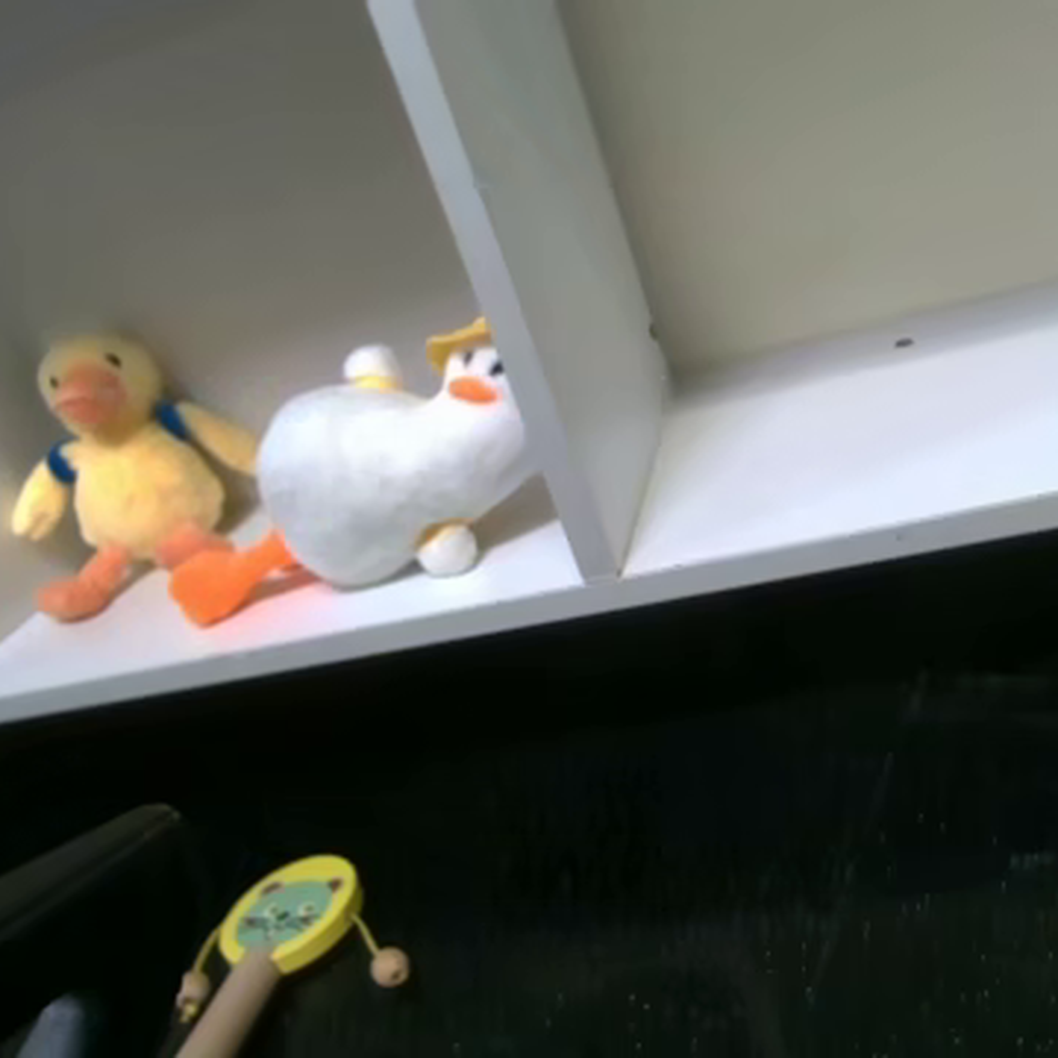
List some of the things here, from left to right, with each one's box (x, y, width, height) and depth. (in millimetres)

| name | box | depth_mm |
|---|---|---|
| yellow duck plush toy | [12, 335, 244, 285] | 445 |
| white duck plush toy | [170, 317, 359, 309] | 344 |

